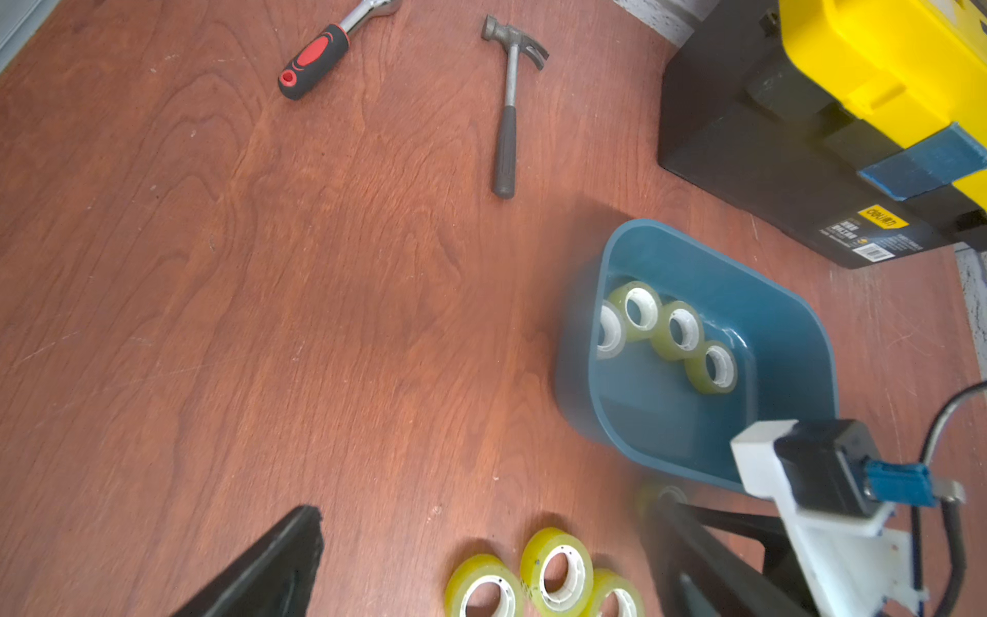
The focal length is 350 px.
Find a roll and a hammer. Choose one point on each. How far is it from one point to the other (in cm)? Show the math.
Roll: pixel (543, 551), depth ≈ 23.2 cm
Hammer: pixel (501, 33), depth ≈ 32.6 cm
Gap in the image plane ≈ 39.8 cm
Depth gap = 32.6 − 23.2 = 9.4 cm
Distance = √(gap in the image plane² + depth gap²) = √(39.8² + 9.4²) = 40.9 cm
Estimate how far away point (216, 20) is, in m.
0.250
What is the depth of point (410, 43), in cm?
30.3
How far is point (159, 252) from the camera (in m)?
0.209
